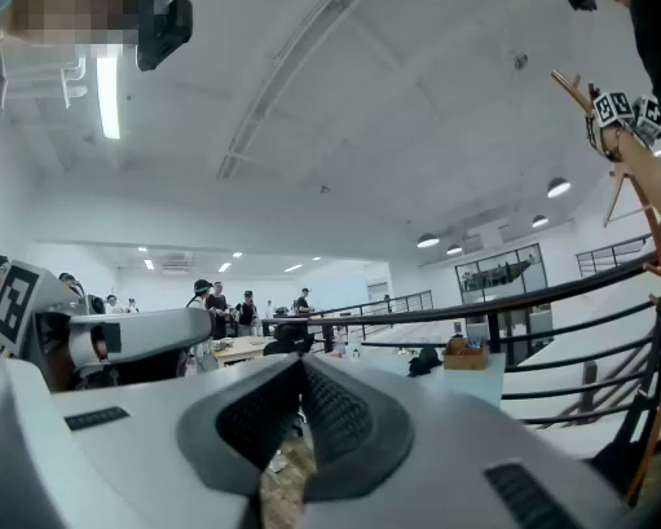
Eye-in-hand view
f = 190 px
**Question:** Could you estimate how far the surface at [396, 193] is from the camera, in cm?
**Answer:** 456.6 cm.

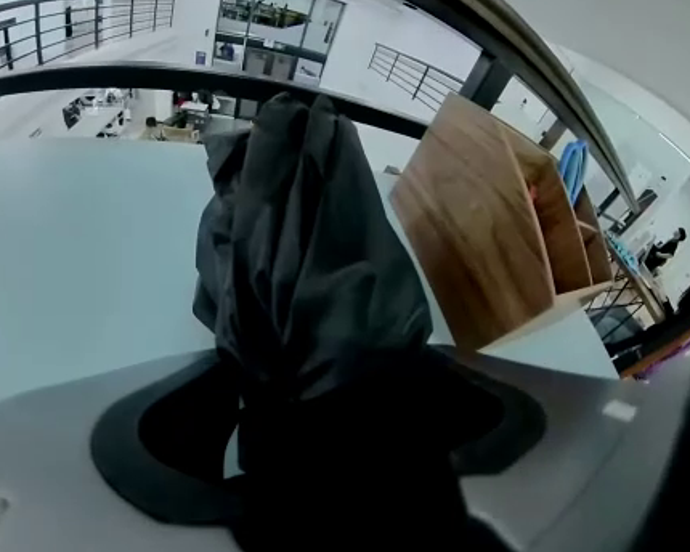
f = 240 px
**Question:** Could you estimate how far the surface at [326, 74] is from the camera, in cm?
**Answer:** 550.2 cm.

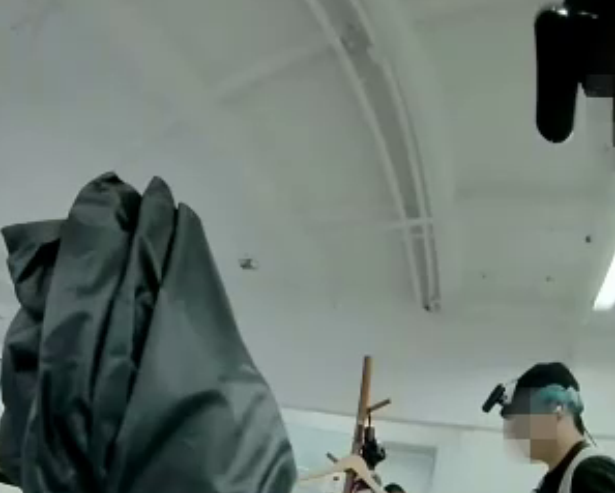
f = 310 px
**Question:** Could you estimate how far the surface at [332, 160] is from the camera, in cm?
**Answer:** 287.4 cm.

